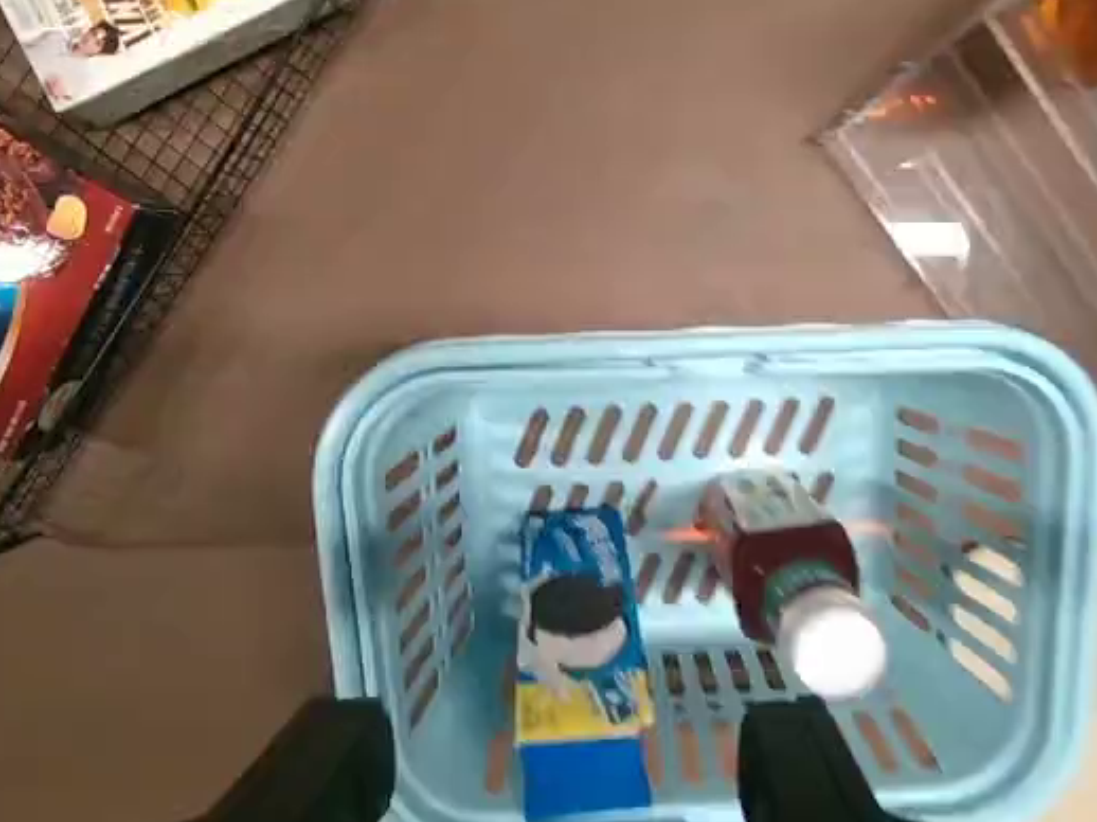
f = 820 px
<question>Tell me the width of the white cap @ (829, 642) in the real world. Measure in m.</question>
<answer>0.036 m</answer>
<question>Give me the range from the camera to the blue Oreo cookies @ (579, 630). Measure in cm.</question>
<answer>39.6 cm</answer>
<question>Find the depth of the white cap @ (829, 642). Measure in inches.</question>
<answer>12.5 in</answer>
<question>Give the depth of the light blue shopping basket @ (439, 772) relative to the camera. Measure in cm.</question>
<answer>38.2 cm</answer>
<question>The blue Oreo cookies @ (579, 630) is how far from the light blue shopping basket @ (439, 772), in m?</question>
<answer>0.092 m</answer>
